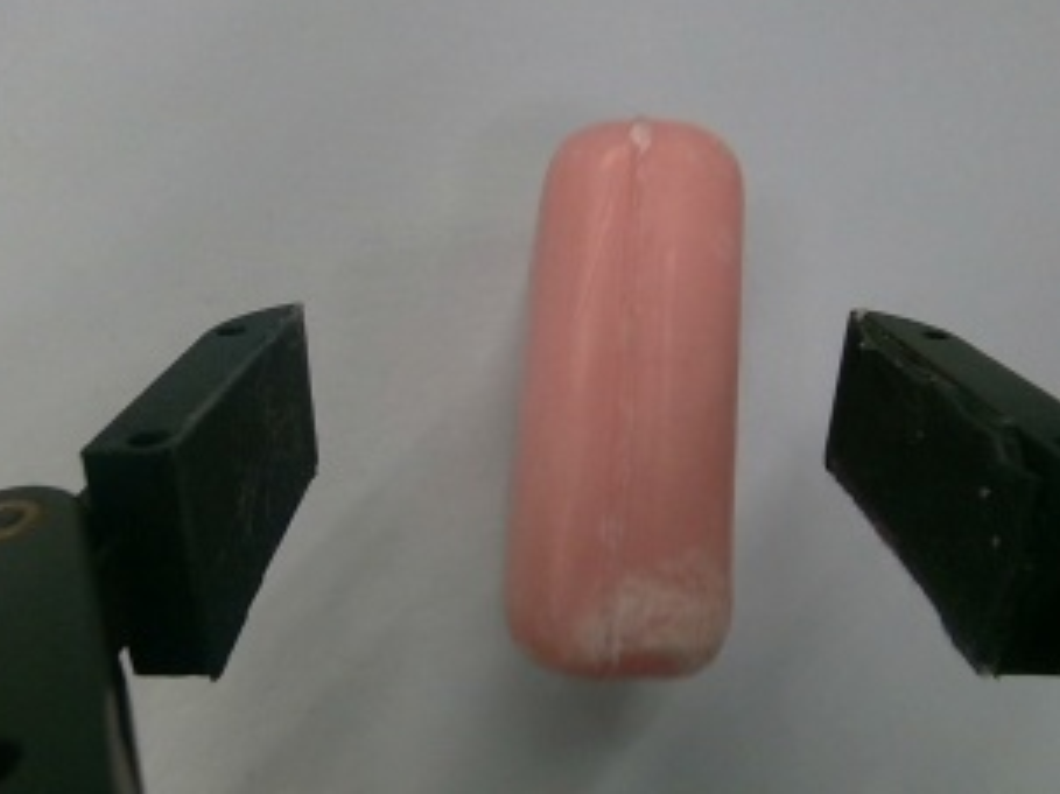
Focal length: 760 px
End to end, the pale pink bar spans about 2.9 inches.
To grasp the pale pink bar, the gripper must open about 1.1 inches.
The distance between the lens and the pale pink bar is 3.8 inches.
